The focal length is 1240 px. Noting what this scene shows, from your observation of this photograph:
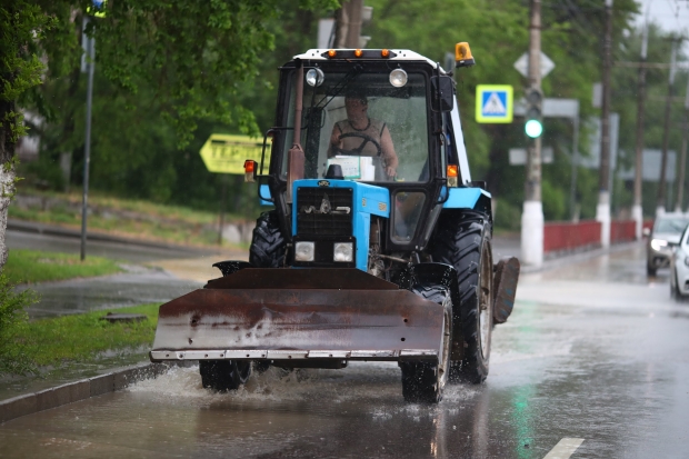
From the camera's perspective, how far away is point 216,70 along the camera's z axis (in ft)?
48.2

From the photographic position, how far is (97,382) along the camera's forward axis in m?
9.66

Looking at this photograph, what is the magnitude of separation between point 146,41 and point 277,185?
16.7 feet

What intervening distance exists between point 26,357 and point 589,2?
42797mm

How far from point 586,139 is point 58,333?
47.1 m

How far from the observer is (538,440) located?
8289mm

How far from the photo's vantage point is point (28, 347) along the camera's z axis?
10742 mm

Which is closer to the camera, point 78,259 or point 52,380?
point 52,380

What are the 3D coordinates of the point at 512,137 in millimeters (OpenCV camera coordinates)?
(7722, -4231, 56875)

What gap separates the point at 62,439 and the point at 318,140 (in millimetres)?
3646

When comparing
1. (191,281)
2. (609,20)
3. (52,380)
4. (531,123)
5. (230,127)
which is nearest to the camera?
(52,380)

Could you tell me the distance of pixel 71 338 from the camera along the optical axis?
11.6 metres

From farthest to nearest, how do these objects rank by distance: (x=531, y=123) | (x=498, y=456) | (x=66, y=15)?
(x=531, y=123)
(x=66, y=15)
(x=498, y=456)

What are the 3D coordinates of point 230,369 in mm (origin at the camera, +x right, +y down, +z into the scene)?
(-903, 1110, 9828)

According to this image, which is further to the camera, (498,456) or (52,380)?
(52,380)

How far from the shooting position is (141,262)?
23328 millimetres

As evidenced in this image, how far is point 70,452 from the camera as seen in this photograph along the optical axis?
7312 millimetres

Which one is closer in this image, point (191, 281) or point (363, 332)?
point (363, 332)

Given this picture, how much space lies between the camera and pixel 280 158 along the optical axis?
1060 centimetres

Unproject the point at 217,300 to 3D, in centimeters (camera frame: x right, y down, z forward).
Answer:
(-92, 51, 893)

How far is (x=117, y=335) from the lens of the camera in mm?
12188

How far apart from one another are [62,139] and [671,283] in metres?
17.3

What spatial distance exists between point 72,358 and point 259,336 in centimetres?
245
